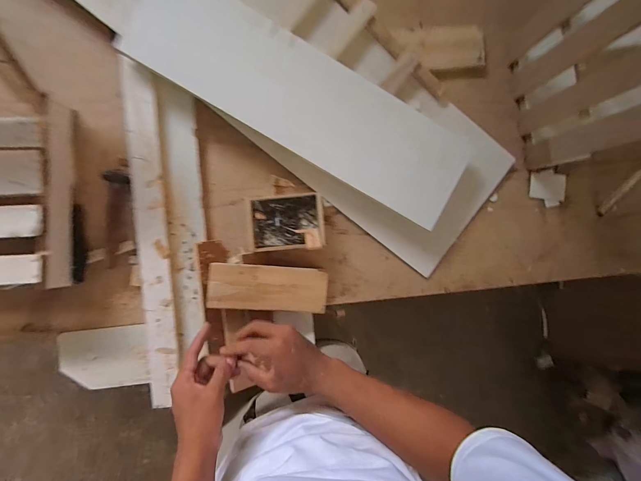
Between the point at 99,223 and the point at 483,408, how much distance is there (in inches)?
67.59

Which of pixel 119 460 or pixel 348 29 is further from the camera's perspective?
pixel 119 460

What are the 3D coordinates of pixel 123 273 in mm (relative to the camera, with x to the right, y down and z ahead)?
(-384, 64, 572)

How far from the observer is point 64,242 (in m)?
0.522

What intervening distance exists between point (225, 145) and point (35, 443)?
5.387 ft

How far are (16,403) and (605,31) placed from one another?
2129 millimetres

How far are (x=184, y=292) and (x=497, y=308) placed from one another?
59.28 inches

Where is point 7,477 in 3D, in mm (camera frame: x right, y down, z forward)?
(-1337, 1008, 1252)

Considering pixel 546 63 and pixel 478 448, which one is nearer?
pixel 478 448

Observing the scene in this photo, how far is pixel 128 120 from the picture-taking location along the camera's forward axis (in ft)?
1.752

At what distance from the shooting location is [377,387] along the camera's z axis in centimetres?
40.0

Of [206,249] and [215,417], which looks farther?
[206,249]

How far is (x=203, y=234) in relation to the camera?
1.906 feet

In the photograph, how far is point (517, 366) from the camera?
1291 mm

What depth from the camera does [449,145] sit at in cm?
58.2

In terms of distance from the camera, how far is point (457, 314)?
1.687m

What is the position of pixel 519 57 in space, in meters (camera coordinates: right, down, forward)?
(0.416, -0.382, 0.614)

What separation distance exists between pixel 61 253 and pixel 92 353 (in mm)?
207

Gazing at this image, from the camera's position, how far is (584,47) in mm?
492

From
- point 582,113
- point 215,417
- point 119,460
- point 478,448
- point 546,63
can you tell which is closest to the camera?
point 478,448

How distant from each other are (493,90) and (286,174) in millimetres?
524

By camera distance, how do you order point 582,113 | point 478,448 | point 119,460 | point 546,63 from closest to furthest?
point 478,448, point 582,113, point 546,63, point 119,460

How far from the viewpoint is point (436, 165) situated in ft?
1.939
